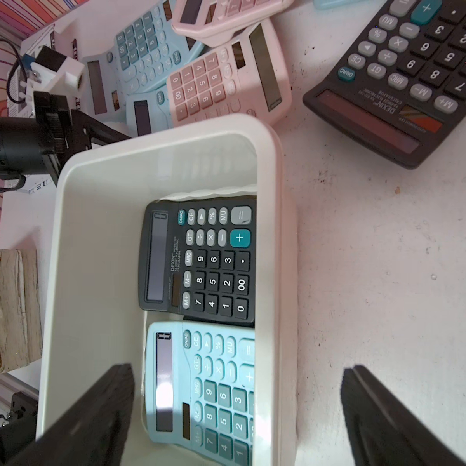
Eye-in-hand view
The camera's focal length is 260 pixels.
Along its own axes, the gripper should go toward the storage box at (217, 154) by 21 millimetres to the left and 49 millimetres up.
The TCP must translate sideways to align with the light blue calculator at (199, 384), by 45 millimetres to the left.
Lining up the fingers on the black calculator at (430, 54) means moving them 160 millimetres to the right and 116 millimetres up.
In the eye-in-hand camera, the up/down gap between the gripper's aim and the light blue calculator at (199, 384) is 159 millimetres down.
